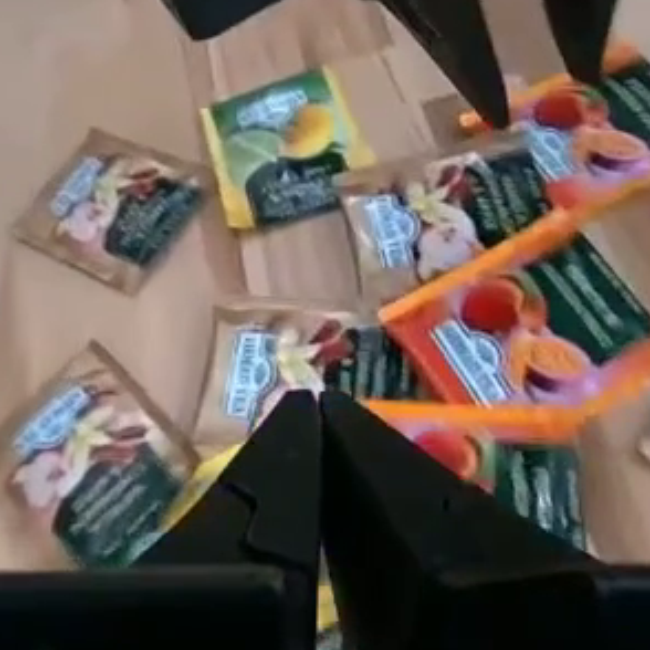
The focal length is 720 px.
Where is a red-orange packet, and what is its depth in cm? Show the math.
Location: (527, 330)
Endpoints: (433, 393), (629, 287)
Size in the image = sqrt((629 - 433)^2 + (393 - 287)^2) = 223 px
Actual size: about 7.6 cm
Distance from the camera = focal length * actual size / size in the image = 720 * 7.6 / 223 = 24.5 cm
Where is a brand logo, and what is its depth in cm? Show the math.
Location: (474, 352)
Endpoints: (452, 321), (505, 399)
Size in the image = sqrt((505 - 452)^2 + (399 - 321)^2) = 94 px
Actual size: about 3.1 cm
Distance from the camera = focal length * actual size / size in the image = 720 * 3.1 / 94 = 23.7 cm
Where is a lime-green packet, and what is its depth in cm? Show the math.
Location: (281, 131)
Endpoints: (216, 174), (355, 128)
Size in the image = sqrt((355 - 216)^2 + (174 - 128)^2) = 146 px
Actual size: about 6.3 cm
Distance from the camera = focal length * actual size / size in the image = 720 * 6.3 / 146 = 31.1 cm
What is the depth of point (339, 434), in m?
0.087
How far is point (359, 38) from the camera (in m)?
0.338
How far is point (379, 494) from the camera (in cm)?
7.1
